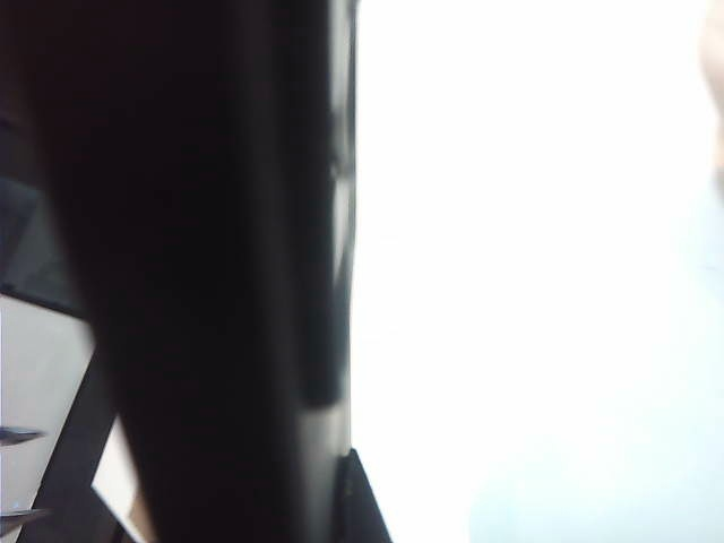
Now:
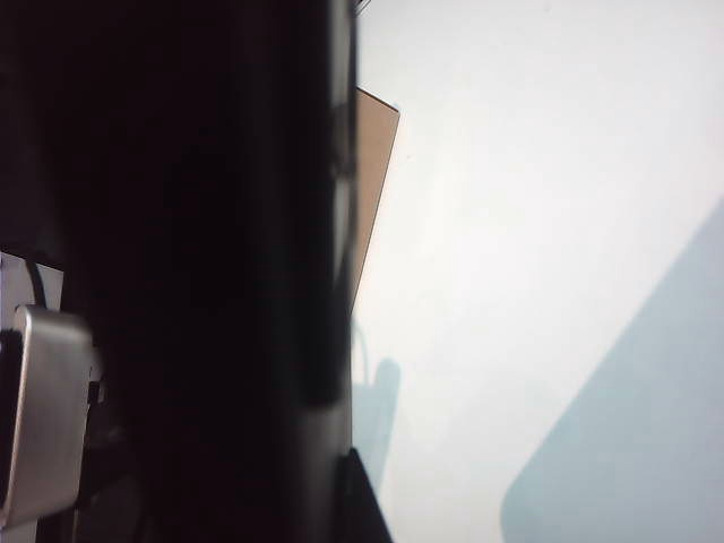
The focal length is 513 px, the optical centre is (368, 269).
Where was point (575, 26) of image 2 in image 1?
[506, 84]
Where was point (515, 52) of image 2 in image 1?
[453, 106]
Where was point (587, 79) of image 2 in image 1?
[515, 136]
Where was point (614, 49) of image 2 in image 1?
[539, 107]
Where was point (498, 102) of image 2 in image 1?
[438, 153]
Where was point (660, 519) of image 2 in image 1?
out of view
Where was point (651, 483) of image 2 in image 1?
out of view
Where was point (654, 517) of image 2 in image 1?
out of view
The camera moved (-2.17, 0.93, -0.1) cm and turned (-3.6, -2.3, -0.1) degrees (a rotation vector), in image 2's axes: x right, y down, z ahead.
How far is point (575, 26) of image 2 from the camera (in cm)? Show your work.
Match in image 1: (506, 84)
Lens distortion: small
Corrected for the turn = (506, 84) rotated by (3.6, 2.3, 0.1) degrees = (533, 44)
Shift in x = 533 - 575 = -42 px
Pixels from centre = 533 - 368 = 165 px
Depth = (focal length * move right - pixels from centre * move ahead) / shift = (513 * (-2.17) - 165 * (-0.1)) / (-42) = (-1113.21 - (-16.5)) / (-42) = -1096.71 / (-42) = 26.1 cm
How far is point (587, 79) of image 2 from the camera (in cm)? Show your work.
Match in image 1: (515, 136)
Lens distortion: small
Corrected for the turn = (515, 136) rotated by (3.6, 2.3, 0.1) degrees = (541, 99)
Shift in x = 541 - 587 = -46 px
Pixels from centre = 541 - 368 = 173 px
Depth = (focal length * move right - pixels from centre * move ahead) / shift = (513 * (-2.17) - 173 * (-0.1)) / (-46) = (-1113.21 - (-17.3)) / (-46) = -1095.91 / (-46) = 23.8 cm
